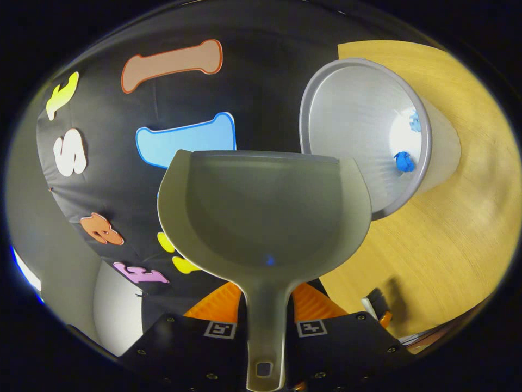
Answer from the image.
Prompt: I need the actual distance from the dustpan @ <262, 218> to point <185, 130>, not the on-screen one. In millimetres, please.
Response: ~314 millimetres

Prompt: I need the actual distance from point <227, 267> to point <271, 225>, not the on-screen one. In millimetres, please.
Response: ~52 millimetres

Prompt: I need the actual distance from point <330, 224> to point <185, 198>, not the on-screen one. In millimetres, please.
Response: ~127 millimetres

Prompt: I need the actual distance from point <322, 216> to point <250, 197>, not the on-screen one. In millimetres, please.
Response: ~64 millimetres

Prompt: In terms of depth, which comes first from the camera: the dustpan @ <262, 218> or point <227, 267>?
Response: Pretty sure it's point <227, 267>.

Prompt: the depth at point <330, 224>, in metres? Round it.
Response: Estimated at 0.14 metres.

